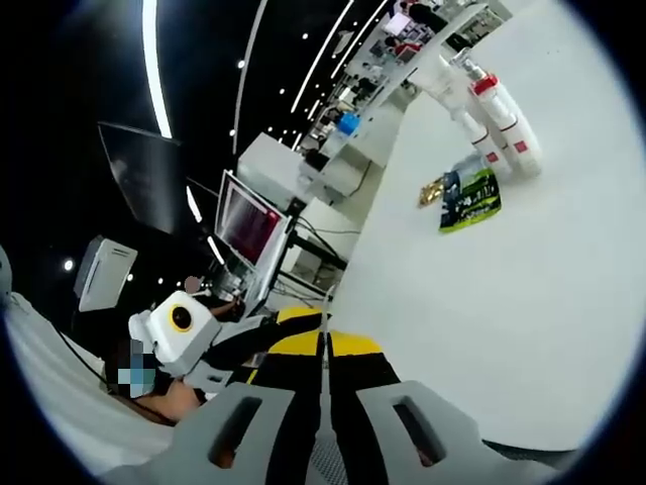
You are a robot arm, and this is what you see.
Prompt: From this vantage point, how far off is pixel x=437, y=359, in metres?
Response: Around 0.185 metres.

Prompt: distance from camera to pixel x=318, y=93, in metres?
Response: The camera is 4.883 metres from pixel x=318, y=93.

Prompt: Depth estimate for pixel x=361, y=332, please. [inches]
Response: Depth: 13.5 inches.

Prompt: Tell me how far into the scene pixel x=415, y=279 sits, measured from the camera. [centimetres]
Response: It's roughly 30.0 centimetres from the lens.

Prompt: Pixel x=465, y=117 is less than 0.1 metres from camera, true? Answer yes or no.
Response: no

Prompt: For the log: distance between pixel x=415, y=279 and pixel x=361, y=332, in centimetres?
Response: That's roughly 13.3 centimetres.

